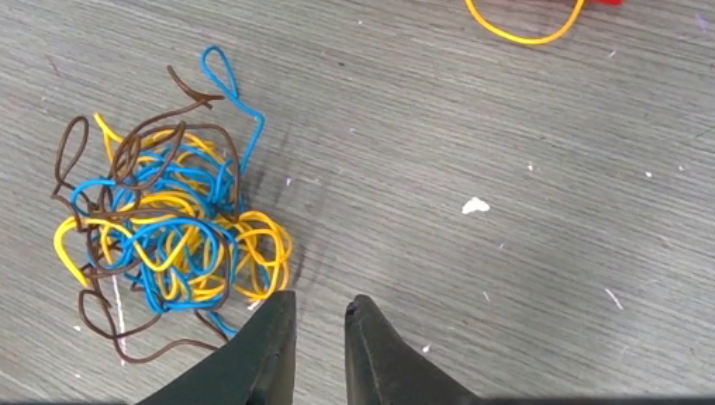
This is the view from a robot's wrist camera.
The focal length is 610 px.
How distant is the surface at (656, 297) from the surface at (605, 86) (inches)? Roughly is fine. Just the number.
3
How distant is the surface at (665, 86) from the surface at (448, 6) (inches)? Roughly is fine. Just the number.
4
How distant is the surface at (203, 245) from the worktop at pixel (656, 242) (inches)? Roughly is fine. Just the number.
7
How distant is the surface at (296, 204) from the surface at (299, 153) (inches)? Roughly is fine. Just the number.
1
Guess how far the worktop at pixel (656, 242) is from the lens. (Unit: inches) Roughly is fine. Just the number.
10
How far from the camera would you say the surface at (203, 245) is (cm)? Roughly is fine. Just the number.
25
